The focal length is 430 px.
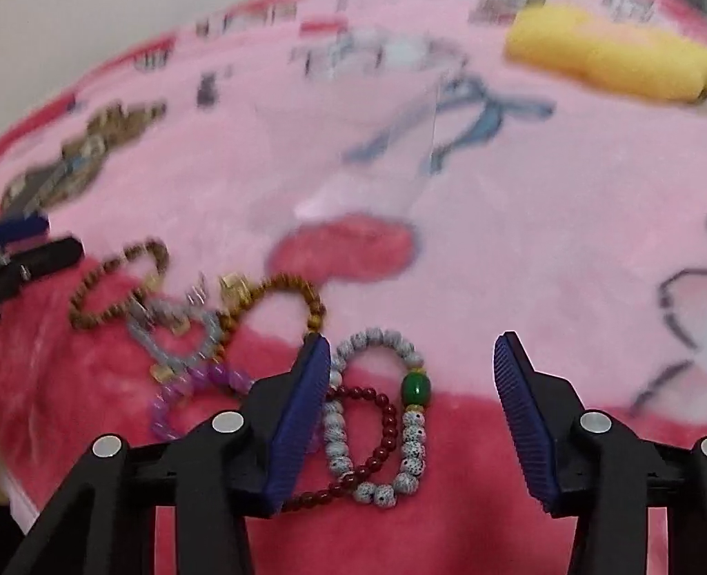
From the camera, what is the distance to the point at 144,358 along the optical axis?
203 mm

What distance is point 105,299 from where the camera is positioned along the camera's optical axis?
239 mm

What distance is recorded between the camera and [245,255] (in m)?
0.246

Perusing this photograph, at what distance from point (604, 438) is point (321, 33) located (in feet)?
2.424

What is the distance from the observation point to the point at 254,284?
22.9 centimetres

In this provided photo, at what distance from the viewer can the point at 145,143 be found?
397 millimetres

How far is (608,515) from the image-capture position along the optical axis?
50 mm

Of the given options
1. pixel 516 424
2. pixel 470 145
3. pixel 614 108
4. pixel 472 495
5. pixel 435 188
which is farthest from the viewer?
pixel 614 108

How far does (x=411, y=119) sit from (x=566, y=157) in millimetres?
141

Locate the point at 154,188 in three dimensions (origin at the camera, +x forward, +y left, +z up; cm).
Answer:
(32.1, 16.9, 7.8)

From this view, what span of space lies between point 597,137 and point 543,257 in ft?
0.550

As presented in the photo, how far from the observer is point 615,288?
18.1 centimetres

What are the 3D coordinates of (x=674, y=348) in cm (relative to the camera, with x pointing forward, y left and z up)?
(14.6, -13.8, -3.2)

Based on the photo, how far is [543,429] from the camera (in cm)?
7.5

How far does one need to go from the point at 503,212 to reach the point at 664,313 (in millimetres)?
112

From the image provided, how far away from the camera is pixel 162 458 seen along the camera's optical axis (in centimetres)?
7.4

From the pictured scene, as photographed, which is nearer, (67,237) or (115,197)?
(67,237)

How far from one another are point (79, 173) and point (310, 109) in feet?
0.898

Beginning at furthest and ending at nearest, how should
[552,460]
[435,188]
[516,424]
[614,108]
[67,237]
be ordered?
[614,108] → [435,188] → [67,237] → [516,424] → [552,460]

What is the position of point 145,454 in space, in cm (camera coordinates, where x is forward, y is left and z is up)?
(7.5, 4.3, -3.5)

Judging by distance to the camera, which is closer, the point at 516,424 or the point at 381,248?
the point at 516,424

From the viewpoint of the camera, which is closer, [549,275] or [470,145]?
[549,275]

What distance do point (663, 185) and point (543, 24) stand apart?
1.105 feet
